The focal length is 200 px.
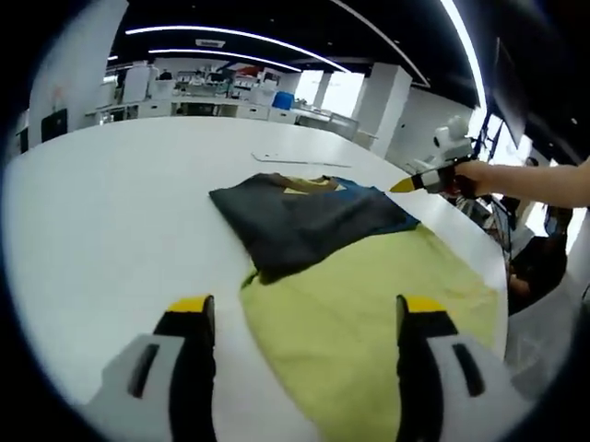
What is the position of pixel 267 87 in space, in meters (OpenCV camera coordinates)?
(-0.428, -1.579, 1.952)

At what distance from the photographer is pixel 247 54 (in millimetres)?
4379

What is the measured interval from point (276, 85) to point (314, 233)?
244.6 cm

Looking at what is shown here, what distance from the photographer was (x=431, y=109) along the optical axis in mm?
3510

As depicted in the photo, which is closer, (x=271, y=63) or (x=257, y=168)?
(x=257, y=168)

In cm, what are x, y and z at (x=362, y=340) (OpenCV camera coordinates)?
(4.8, 9.9, 12.9)

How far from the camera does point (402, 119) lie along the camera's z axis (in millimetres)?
4162

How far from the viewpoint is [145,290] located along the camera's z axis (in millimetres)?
109

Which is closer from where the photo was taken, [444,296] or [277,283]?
[277,283]

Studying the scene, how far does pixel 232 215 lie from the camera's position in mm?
210

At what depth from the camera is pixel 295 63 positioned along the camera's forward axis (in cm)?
512.5

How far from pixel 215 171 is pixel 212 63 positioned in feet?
22.658

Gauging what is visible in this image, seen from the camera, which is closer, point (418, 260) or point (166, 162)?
point (418, 260)

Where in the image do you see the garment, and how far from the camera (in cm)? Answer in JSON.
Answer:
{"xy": [323, 267], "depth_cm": 18.8}

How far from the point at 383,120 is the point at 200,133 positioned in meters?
4.105

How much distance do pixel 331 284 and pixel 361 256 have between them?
0.065 m

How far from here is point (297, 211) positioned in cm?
25.4

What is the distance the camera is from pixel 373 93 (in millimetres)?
3493
